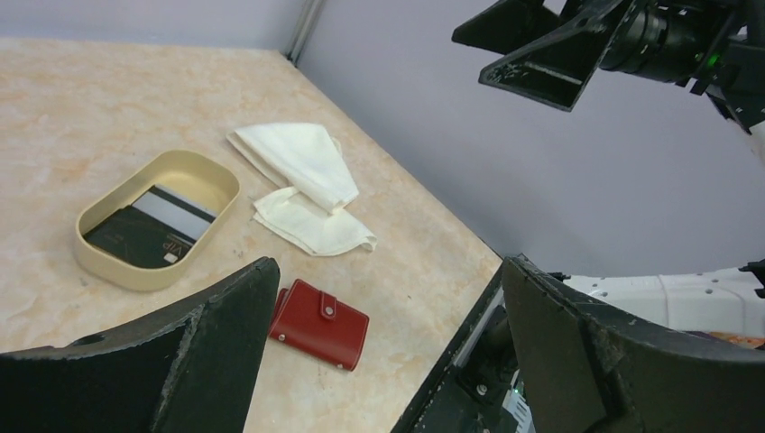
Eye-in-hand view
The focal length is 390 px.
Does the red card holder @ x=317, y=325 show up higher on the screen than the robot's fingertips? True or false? False.
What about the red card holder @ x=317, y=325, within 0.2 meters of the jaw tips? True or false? False.
